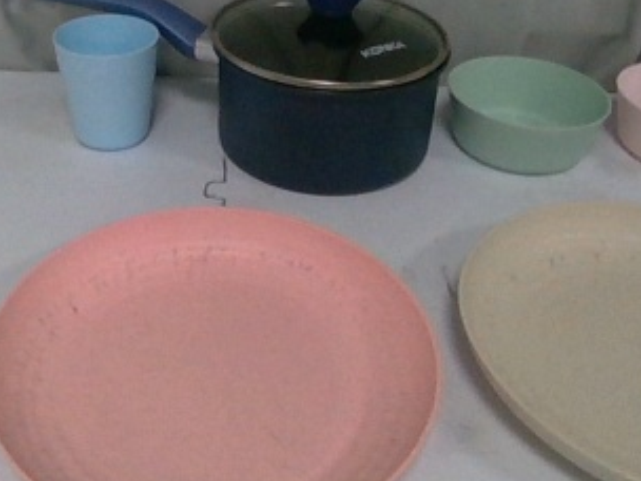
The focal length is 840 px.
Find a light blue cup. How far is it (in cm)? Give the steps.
Pixel: (104, 51)
Edge pixels: (105, 15), (105, 148)
Span in pixels = 148 - 15 = 133 px
Real span ≈ 10.2 cm
Depth = focal length * real span / span in pixels = 840 * 10.2 / 133 = 64.4 cm
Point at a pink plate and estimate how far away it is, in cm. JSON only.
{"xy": [211, 378], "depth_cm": 43.5}
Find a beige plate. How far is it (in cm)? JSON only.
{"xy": [572, 290], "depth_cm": 49.6}
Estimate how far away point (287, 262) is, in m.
0.505
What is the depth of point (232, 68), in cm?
57.2
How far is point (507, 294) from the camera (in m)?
0.487
